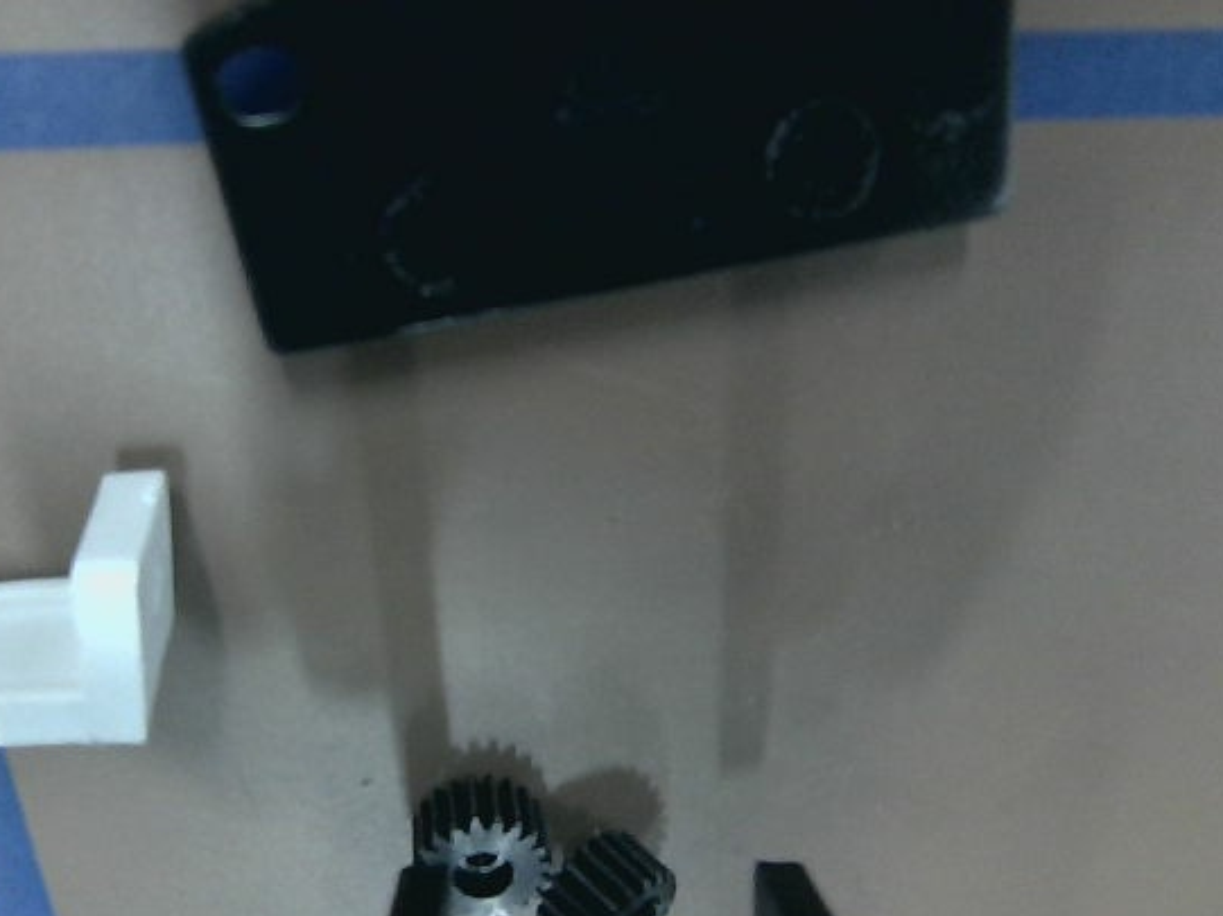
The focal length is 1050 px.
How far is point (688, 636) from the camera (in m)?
0.159
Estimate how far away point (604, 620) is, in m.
0.156
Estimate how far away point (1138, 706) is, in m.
0.177
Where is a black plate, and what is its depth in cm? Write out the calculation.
Location: (604, 159)
Edge pixels: (218, 177), (1004, 177)
Size in pixels = 1004 - 218 = 786 px
Actual size ≈ 8.9 cm
Depth = focal length * actual size / size in pixels = 1050 * 8.9 / 786 = 11.9 cm
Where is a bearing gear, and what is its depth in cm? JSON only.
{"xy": [484, 831], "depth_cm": 16.1}
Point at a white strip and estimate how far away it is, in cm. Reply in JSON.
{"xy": [41, 657], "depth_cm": 13.0}
